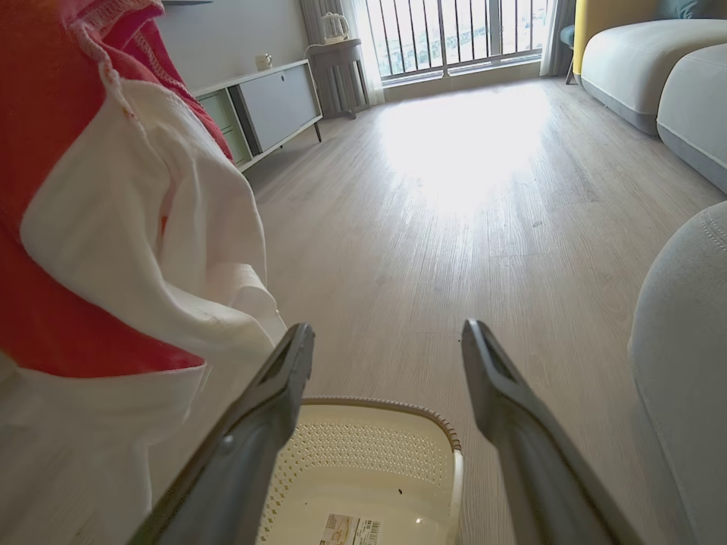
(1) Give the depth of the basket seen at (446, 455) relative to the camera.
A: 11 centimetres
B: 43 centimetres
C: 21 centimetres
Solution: B
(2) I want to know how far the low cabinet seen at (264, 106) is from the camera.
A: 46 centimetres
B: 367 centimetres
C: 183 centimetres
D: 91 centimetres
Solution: C
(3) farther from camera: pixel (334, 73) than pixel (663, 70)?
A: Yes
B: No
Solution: A
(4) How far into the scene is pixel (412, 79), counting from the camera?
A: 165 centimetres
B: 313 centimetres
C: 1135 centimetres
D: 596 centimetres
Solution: B
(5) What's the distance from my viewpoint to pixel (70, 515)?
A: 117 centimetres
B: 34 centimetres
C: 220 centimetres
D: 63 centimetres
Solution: D
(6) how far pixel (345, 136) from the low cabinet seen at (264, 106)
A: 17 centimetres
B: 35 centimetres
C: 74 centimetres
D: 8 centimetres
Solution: C
